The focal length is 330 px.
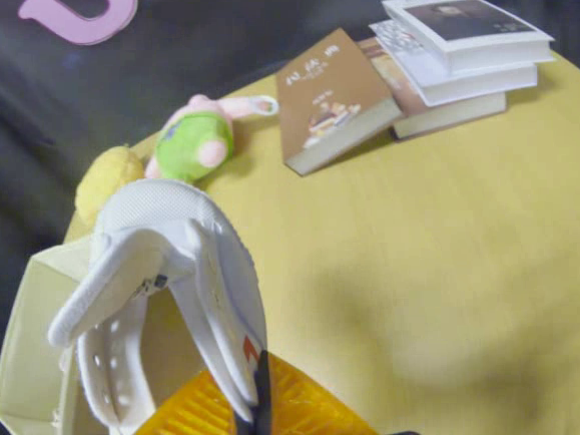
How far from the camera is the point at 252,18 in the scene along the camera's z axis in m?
0.64

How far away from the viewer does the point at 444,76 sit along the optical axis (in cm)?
33.5

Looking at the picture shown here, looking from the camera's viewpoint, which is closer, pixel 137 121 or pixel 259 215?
pixel 259 215

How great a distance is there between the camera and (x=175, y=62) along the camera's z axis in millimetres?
724

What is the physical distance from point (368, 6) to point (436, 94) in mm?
455

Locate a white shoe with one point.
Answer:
[168, 258]

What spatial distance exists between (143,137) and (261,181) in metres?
0.64

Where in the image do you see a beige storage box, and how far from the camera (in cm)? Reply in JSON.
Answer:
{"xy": [33, 359], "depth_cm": 29.3}

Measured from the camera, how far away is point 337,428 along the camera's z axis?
0.08 metres

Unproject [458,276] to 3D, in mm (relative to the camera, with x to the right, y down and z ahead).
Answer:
(165, 63, 286)

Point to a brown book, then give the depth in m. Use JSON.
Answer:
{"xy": [330, 104], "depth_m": 0.416}

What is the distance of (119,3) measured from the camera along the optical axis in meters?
0.55

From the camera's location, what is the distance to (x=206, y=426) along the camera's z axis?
8.0 centimetres

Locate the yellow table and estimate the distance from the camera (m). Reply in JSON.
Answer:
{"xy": [459, 258], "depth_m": 0.297}

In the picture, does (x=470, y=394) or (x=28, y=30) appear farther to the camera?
(x=28, y=30)

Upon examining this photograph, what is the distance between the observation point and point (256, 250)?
40.2 cm

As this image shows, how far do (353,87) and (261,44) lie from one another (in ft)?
1.46

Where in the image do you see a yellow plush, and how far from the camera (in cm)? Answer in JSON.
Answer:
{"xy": [108, 178], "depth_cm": 54.6}

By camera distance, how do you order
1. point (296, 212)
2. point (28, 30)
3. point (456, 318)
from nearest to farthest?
point (456, 318) < point (296, 212) < point (28, 30)

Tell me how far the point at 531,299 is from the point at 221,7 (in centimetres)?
82.9

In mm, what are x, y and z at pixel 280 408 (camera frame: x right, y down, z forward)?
(-1, 74, 95)

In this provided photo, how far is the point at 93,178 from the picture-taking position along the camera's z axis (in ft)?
1.86
